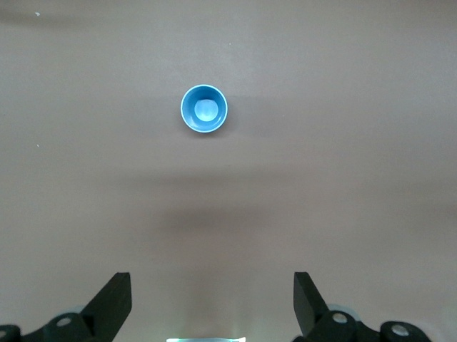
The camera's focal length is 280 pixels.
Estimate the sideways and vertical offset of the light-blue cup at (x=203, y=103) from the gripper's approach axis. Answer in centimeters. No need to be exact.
Move the gripper 4 cm left and 16 cm up.
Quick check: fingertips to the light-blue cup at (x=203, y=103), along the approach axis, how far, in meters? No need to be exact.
It's 0.38 m.
